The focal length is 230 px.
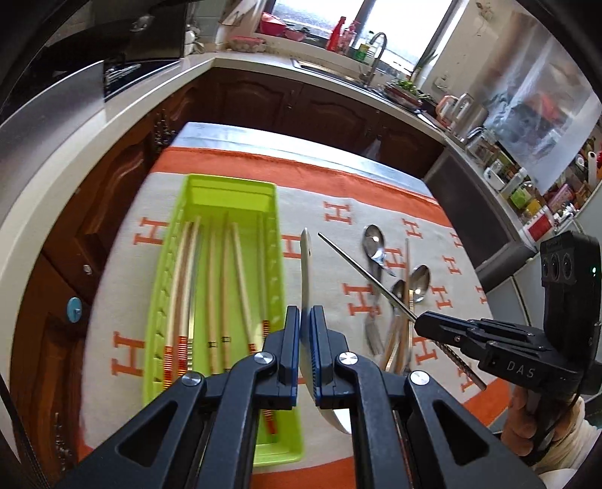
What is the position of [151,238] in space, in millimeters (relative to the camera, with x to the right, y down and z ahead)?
(-179, -21, 237)

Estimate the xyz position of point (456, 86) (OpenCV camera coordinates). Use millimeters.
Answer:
(1016, -1091, 924)

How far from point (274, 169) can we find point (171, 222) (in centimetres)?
23.2

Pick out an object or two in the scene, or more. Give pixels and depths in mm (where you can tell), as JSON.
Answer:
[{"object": "sink", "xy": [330, 72]}, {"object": "green utensil tray", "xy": [165, 271], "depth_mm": 190}, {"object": "white ceramic spoon", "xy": [306, 259]}]

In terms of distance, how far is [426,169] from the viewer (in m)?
1.021

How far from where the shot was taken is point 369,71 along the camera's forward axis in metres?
0.957

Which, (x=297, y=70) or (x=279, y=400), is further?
(x=297, y=70)

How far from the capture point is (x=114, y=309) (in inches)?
6.98

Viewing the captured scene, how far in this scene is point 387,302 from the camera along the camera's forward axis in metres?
0.297

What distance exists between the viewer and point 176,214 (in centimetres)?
21.9

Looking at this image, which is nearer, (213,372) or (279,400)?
(279,400)

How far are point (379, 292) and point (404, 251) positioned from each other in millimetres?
118

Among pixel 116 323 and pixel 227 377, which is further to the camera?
pixel 116 323

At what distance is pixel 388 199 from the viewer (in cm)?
45.6

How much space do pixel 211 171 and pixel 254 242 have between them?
0.156m

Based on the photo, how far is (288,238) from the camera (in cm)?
30.6

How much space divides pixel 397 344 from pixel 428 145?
1.047 meters

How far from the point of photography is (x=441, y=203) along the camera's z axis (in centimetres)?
92.3
